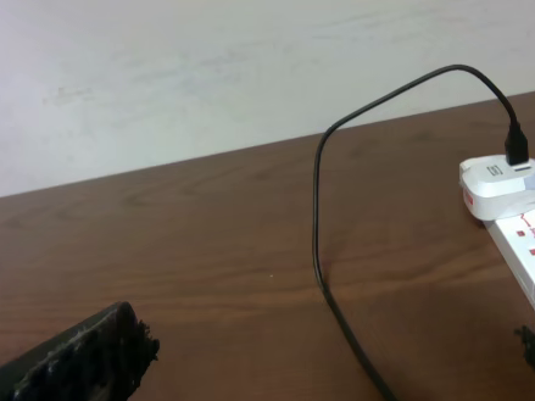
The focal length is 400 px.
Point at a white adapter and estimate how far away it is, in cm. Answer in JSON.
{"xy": [506, 189], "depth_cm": 31.6}
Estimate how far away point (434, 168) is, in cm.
45.4
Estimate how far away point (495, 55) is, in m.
0.56
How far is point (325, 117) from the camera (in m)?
0.61
